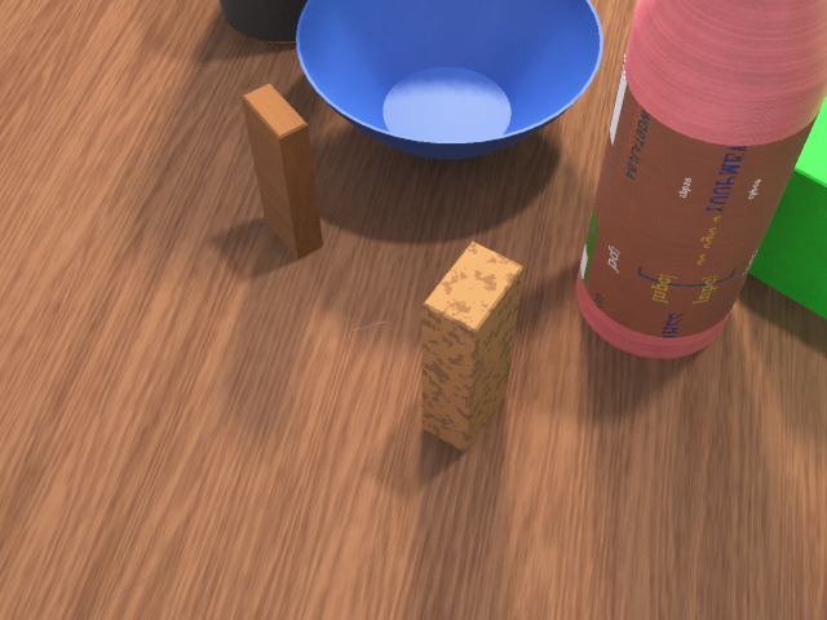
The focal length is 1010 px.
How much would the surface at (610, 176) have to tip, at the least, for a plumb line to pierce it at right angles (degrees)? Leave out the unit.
90
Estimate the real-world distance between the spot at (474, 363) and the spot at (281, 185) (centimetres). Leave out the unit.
11.7
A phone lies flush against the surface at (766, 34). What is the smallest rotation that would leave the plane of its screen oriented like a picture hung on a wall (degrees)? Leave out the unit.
24
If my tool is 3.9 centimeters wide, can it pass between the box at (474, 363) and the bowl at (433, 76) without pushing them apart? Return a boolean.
True
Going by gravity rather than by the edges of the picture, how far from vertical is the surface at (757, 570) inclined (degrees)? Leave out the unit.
90
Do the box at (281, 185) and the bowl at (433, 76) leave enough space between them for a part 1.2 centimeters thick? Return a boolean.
True
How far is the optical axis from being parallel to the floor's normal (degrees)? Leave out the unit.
35
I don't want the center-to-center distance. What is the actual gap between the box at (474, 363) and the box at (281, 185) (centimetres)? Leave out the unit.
8.3
